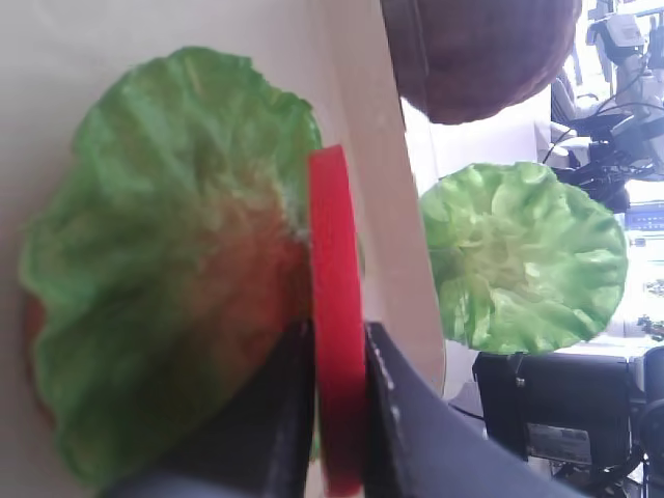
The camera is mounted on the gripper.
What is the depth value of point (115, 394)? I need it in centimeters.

10.2cm

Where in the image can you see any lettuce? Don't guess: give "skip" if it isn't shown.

(157, 281)

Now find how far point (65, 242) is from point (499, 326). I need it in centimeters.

25.7cm

